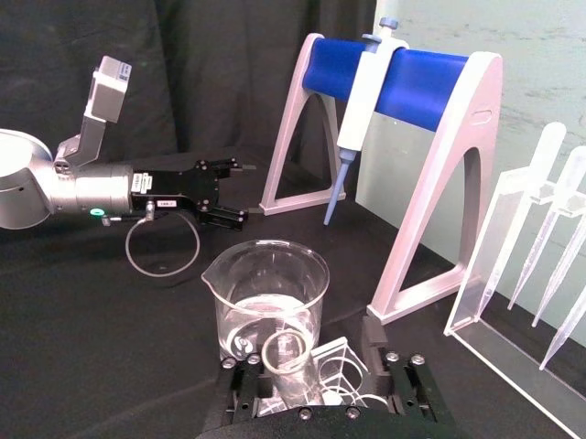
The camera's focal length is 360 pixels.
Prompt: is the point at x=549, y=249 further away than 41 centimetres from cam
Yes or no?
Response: Yes

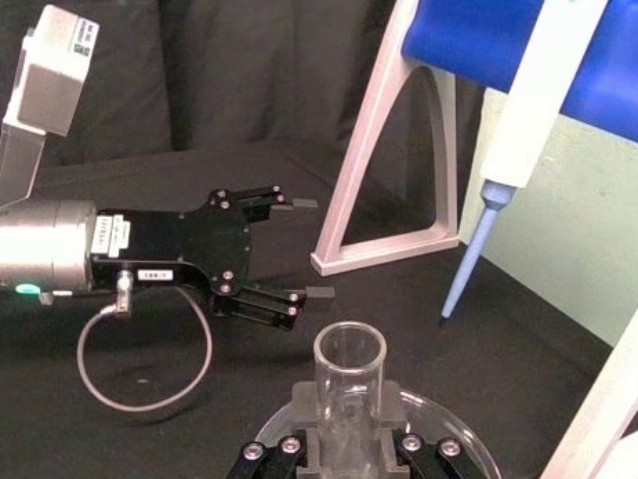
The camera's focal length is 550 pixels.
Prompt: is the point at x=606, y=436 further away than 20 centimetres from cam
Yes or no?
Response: Yes

